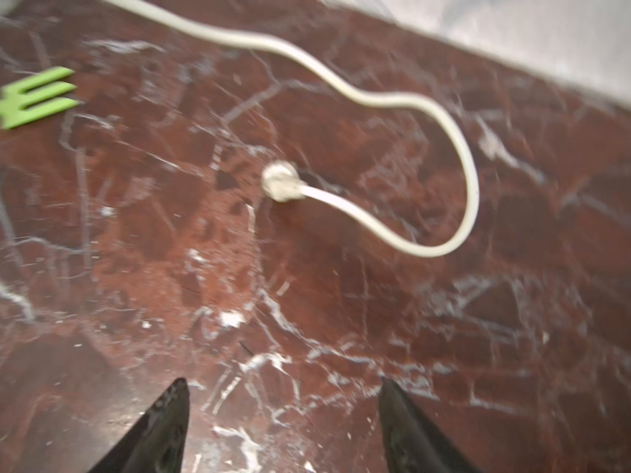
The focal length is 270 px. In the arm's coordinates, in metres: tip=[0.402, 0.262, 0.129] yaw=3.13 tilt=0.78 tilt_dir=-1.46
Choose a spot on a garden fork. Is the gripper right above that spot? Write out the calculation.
Garden fork: pixel (34, 97)
Where the gripper would land: (301, 354)
Offset right in the picture ≈ -0.330 m
Offset up in the picture ≈ 0.275 m
Picture right, in the arm's axes = (cos(yaw), sin(yaw)) = (cos(3.13), sin(3.13)) = (-1.000, 0.012)
Picture up, in the arm's axes = (-sin(yaw), cos(yaw)) = (-0.012, -1.000)
Move = offset right * picture right + offset up * picture up = -0.330 * (-1.000, 0.012) + 0.275 * (-0.012, -1.000) = (0.327, -0.279) m
New position = tip + move = (0.402, 0.262) + (0.327, -0.279) = (0.729, -0.017) m
Distance to move = sqrt(0.327^2 + (-0.279)^2) = 0.430 m
Lined up (within 0.02 m)? 0.430 >= 0.02, so no
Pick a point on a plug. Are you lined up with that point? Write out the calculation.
Plug: pixel (281, 187)
Where the gripper would land: (301, 354)
Offset right in the picture ≈ -0.018 m
Offset up in the picture ≈ 0.141 m
Picture right, in the arm's axes = (cos(yaw), sin(yaw)) = (cos(3.13), sin(3.13)) = (-1.000, 0.012)
Picture up, in the arm's axes = (-sin(yaw), cos(yaw)) = (-0.012, -1.000)
Move = offset right * picture right + offset up * picture up = -0.018 * (-1.000, 0.012) + 0.141 * (-0.012, -1.000) = (0.016, -0.141) m
New position = tip + move = (0.402, 0.262) + (0.016, -0.141) = (0.418, 0.121) m
Distance to move = sqrt(0.016^2 + (-0.141)^2) = 0.142 m
Lined up (within 0.02 m)? 0.142 >= 0.02, so no
